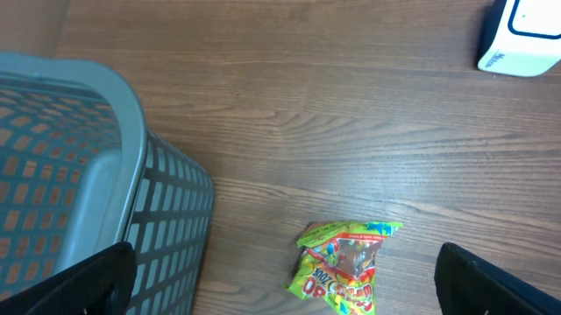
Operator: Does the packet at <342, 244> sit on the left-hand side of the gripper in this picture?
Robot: Nope.
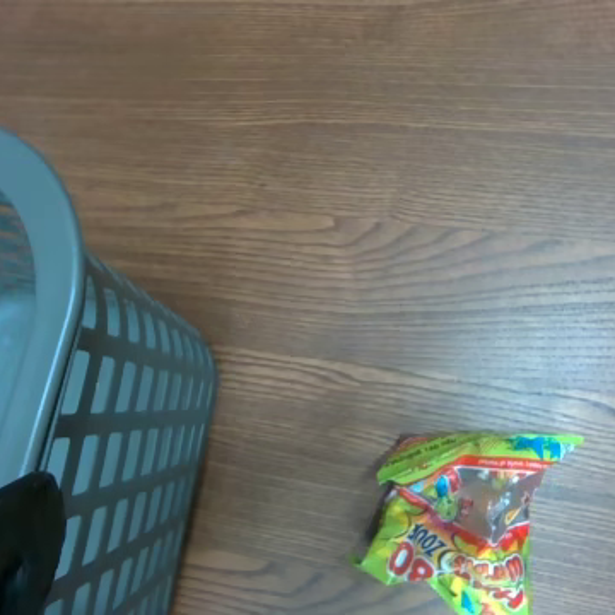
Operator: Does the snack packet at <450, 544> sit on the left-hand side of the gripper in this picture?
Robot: Nope.
